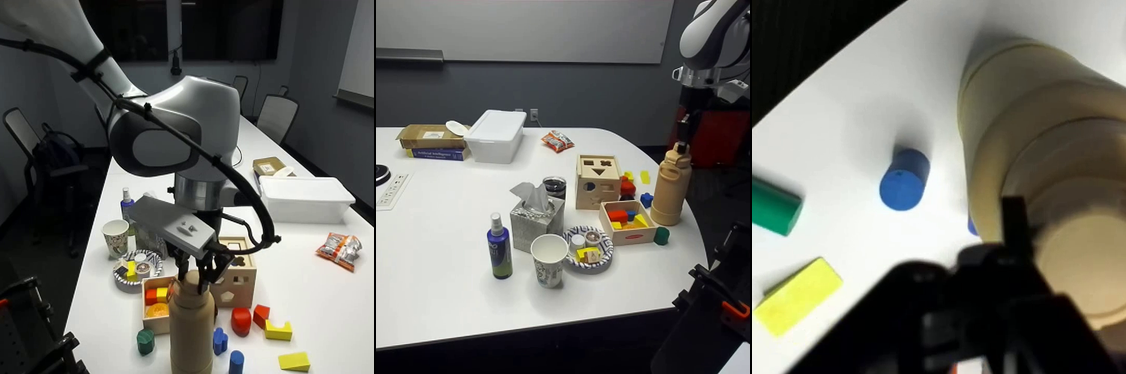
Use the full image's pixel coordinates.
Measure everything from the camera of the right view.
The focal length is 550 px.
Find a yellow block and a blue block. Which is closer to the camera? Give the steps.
Yellow block: pixel (798, 297), depth ≈ 43.5 cm
Blue block: pixel (903, 183), depth ≈ 36.7 cm
Comparison: 36.7 < 43.5
Closer to the camera: blue block
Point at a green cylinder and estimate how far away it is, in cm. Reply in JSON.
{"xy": [756, 202], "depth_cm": 40.4}
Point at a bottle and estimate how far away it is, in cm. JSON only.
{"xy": [1022, 94], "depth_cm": 23.3}
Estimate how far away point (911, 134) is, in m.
0.42
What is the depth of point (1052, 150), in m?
0.19
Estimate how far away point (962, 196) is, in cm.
43.3
